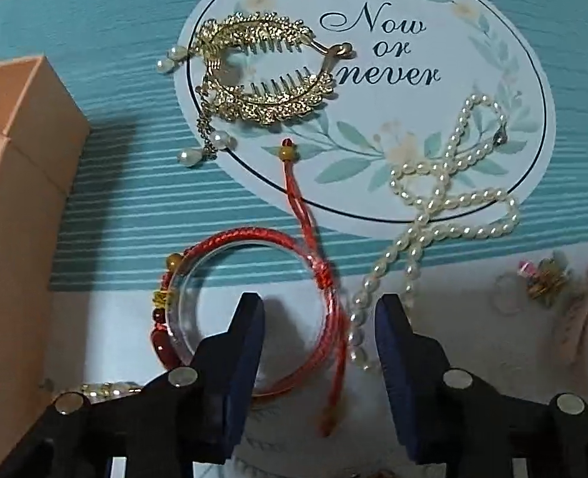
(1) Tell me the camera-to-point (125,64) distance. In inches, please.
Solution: 6.5 inches
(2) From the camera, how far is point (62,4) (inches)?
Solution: 7.3 inches
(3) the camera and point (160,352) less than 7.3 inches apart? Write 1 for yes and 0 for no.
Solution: 1
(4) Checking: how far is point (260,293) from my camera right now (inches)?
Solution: 5.3 inches
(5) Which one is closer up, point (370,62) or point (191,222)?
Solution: point (191,222)
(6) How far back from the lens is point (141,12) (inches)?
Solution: 7.1 inches
